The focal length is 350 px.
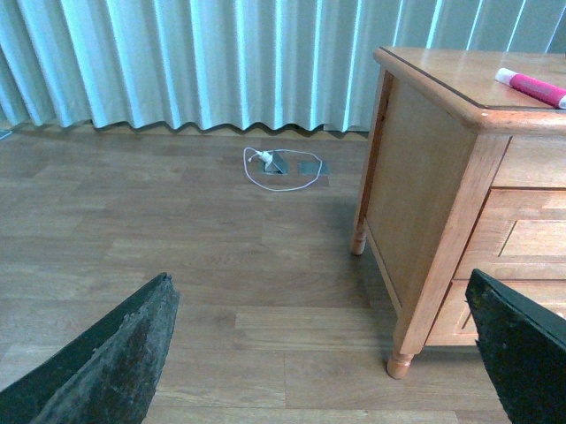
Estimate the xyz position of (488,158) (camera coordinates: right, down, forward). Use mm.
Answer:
(229, -65, 390)

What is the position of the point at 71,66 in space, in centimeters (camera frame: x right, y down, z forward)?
(-92.2, -65.5, 152.2)

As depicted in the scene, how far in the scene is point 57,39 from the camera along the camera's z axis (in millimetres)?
1453

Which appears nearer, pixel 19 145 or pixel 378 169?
pixel 378 169

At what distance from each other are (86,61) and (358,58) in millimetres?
1182

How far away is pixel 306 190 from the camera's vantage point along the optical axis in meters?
1.29

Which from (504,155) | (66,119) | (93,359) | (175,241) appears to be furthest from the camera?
(66,119)

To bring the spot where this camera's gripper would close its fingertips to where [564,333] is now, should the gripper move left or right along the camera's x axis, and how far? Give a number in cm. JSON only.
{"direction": "right", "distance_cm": 4.9}

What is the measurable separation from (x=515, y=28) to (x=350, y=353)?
164.8 cm

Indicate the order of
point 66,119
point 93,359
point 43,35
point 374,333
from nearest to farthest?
point 93,359 < point 374,333 < point 43,35 < point 66,119

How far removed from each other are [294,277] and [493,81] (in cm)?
60.6

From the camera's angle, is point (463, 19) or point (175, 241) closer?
point (175, 241)

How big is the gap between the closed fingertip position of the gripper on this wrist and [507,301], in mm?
47

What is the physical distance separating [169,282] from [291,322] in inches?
28.15

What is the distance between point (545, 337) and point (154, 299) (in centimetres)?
8.7

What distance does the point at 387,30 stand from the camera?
59.81 inches

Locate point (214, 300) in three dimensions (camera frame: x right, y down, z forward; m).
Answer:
(-0.160, 0.197, 0.827)

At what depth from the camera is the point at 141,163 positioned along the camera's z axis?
1.44 m

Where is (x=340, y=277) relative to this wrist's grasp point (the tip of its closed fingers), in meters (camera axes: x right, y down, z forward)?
(0.139, 0.138, 0.803)

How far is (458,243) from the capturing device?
0.46 meters

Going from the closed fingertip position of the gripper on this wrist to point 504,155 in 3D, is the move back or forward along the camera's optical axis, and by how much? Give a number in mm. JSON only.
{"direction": "forward", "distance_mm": 288}

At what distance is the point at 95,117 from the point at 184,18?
24.22 inches

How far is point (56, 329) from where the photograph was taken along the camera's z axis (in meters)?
0.75

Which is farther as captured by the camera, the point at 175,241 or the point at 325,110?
the point at 325,110

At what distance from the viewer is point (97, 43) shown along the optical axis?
57.94 inches

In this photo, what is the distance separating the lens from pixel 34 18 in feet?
4.53

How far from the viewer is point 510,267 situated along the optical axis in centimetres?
49.3
